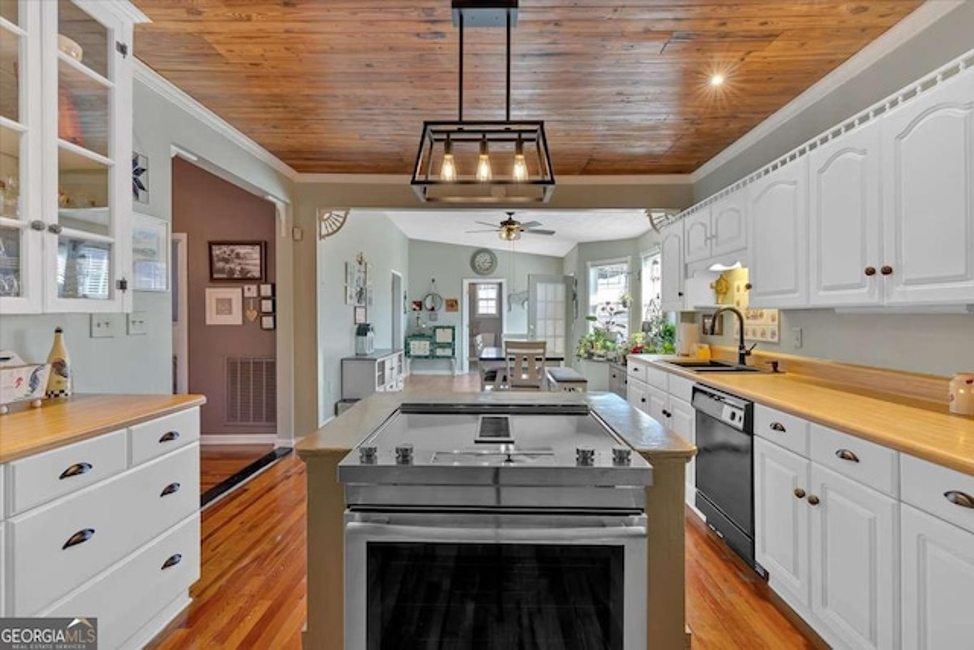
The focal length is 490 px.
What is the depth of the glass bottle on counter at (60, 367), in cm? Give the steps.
Edges: (58, 326), (58, 400)
True size ~ 28.5 cm
Size in the image = 400 - 326 = 74 px
Depth = focal length * true size / size in the image = 490 * 28.5 / 74 = 188.7 cm
